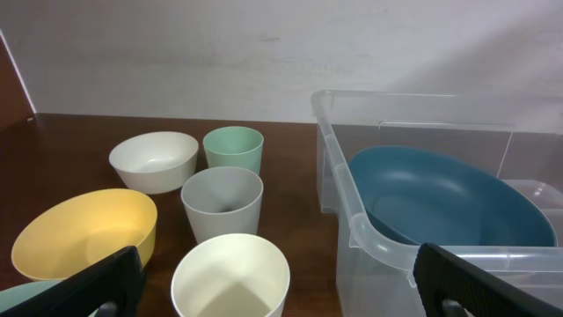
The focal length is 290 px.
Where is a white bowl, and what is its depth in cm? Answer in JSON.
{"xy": [153, 158], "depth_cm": 45.1}
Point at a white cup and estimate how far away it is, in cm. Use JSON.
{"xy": [222, 190], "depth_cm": 31.2}
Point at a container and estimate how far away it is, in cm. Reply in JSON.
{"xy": [495, 131], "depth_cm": 39.8}
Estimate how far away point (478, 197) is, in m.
0.347
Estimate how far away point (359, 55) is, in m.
0.563
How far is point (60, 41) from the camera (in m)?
0.570
